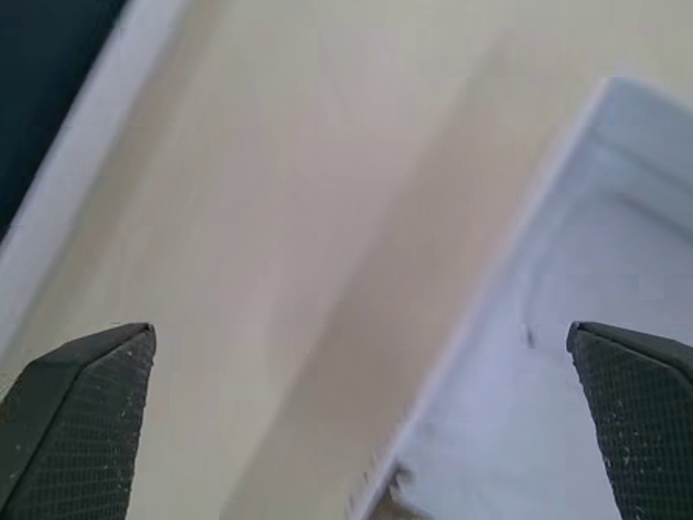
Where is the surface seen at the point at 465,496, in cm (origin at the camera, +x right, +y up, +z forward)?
(2.8, -5.6, 14.3)

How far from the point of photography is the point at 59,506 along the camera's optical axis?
0.063 metres

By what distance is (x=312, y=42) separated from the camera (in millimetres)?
161

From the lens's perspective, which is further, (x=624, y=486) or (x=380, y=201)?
(x=380, y=201)

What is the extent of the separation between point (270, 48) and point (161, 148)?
39 millimetres

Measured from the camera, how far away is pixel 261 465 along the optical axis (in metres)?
0.143

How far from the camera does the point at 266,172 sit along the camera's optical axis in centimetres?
15.5

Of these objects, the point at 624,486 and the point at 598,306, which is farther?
the point at 598,306

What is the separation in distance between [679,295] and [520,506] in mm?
66

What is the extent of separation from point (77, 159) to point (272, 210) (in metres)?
0.048

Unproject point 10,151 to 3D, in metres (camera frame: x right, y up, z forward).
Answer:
(-0.075, 0.024, 0.132)

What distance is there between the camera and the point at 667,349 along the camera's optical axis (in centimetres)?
8.4

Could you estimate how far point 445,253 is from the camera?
154mm

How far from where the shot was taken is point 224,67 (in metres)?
0.159

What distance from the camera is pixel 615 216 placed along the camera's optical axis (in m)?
0.155

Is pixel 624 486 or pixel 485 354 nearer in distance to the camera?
pixel 624 486

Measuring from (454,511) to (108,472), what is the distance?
0.092 meters

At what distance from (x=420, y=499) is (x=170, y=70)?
0.124 meters

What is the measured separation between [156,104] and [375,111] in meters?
0.056

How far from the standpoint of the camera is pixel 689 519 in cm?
7.2

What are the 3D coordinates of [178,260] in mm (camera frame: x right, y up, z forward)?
(-42, 0, 150)
